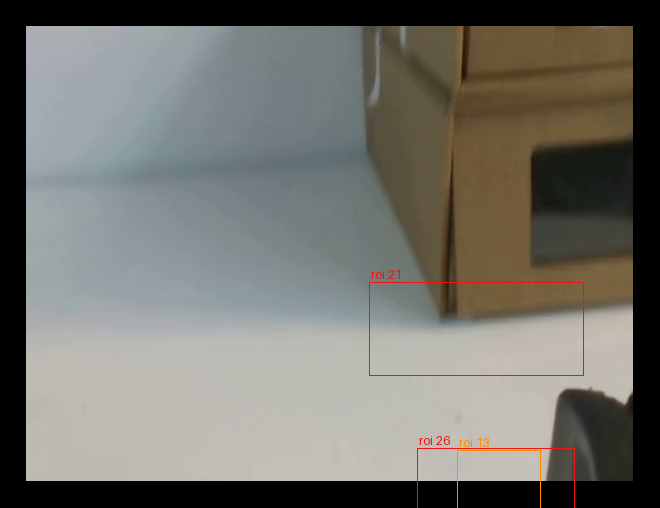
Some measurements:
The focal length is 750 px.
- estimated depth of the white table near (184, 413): 0.40 meters
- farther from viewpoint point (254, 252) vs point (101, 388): Point (254, 252)
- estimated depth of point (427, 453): 0.36 meters
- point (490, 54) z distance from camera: 0.41 meters
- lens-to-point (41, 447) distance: 0.38 meters
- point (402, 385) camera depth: 0.41 meters
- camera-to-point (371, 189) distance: 0.68 meters
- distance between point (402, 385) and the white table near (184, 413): 0.12 meters
